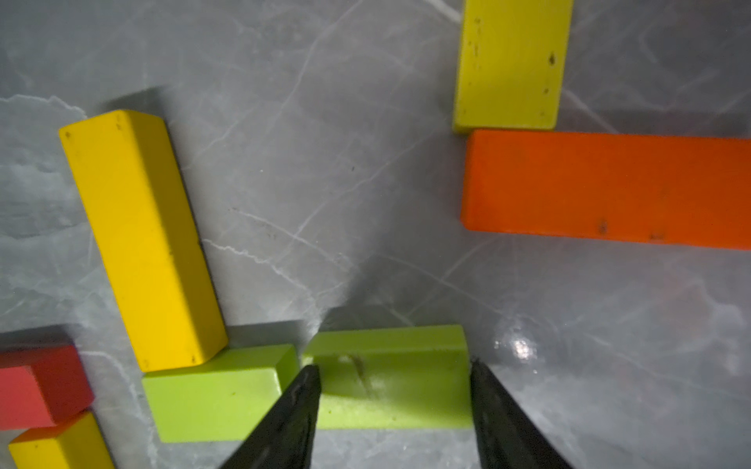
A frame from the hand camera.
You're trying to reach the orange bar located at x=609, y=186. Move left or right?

The answer is right.

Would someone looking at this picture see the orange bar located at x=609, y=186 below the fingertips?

No.

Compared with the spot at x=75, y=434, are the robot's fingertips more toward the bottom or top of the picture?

The robot's fingertips are closer to the top edge than the spot at x=75, y=434.

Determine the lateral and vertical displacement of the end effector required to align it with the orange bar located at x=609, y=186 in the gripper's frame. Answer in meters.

You'd move 0.064 m to the right and 0.064 m up.

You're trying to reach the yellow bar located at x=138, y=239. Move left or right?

The answer is left.

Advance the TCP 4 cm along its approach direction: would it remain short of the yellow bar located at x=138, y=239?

no

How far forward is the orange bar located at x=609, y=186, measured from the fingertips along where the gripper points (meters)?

0.011 m.

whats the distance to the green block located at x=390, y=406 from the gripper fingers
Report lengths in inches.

I estimate 0.3 in.

